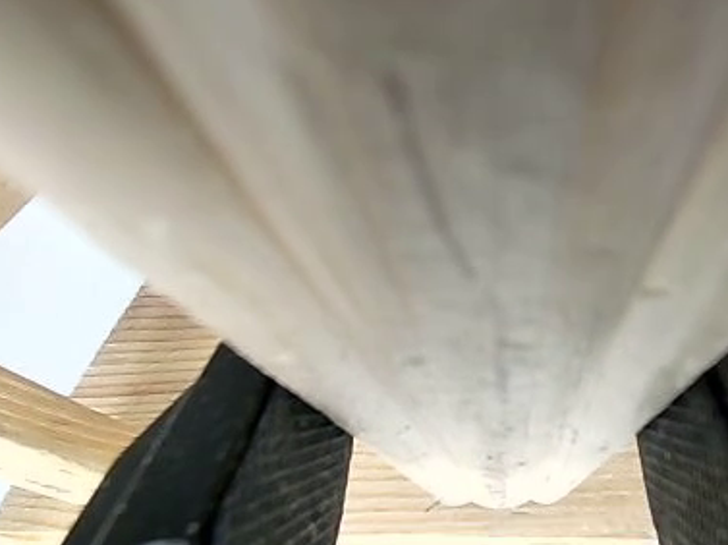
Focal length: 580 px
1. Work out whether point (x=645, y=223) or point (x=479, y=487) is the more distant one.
Point (x=479, y=487)
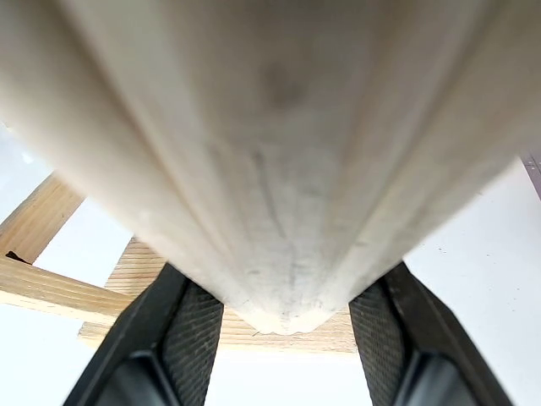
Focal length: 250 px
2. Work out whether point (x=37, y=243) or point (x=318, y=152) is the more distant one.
Point (x=37, y=243)
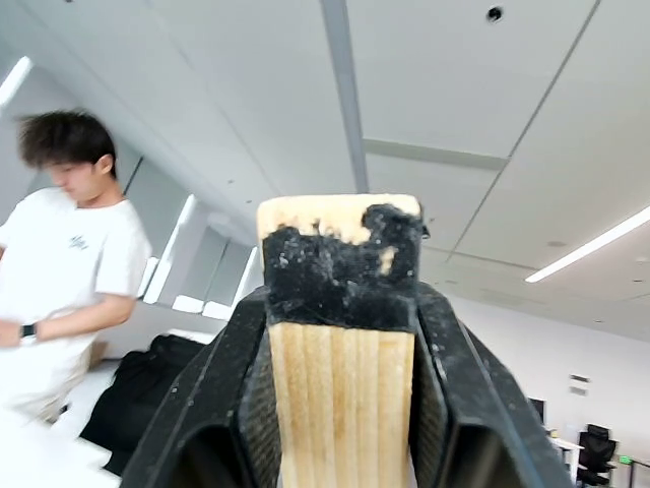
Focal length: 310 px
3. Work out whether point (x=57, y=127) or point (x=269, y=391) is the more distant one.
Point (x=57, y=127)
